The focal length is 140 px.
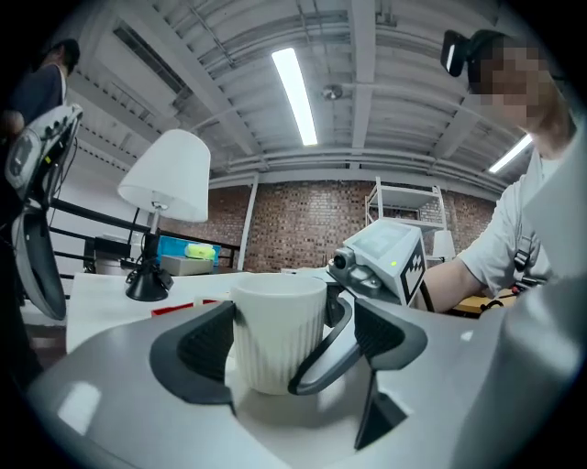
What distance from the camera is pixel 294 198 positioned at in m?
2.584

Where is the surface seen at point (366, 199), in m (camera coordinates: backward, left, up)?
(-2.175, -1.246, 0.596)

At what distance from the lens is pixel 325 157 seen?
2.205 m

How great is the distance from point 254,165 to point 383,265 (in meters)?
2.972

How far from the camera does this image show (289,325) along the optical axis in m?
0.074

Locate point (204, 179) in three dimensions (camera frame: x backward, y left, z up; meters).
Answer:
(-0.279, 0.206, 0.129)

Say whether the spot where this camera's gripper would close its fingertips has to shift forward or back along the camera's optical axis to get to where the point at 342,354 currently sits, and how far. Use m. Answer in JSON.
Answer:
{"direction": "back", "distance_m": 0.032}

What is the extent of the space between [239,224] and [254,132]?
72.65 inches

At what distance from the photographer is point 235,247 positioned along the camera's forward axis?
7.918 ft

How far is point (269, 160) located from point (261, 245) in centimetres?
166.8

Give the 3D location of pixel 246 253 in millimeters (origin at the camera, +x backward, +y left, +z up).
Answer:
(-2588, 913, -375)

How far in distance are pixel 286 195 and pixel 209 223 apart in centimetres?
196.4

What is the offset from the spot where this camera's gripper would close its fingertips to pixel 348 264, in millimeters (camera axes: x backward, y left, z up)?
(-37, -54, 19)

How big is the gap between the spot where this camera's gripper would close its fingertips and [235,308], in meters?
0.056

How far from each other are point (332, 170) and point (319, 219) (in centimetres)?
102.8

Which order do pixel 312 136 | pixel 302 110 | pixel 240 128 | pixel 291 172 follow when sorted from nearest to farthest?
pixel 302 110 < pixel 312 136 < pixel 240 128 < pixel 291 172

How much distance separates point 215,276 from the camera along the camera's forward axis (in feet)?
1.852

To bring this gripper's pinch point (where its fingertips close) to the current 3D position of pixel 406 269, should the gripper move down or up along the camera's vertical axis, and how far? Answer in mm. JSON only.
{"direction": "up", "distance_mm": 22}

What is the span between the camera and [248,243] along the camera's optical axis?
2.623 meters

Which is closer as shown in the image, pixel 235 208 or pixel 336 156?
pixel 336 156

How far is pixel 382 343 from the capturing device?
2.00 inches

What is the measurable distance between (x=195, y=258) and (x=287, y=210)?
2106mm

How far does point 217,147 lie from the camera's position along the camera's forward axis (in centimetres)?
250.6

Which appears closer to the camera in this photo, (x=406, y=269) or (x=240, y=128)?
(x=406, y=269)

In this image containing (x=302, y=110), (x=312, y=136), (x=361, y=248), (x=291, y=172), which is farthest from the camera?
(x=291, y=172)

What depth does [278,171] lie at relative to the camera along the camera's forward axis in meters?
2.782

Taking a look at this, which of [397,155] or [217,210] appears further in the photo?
[217,210]
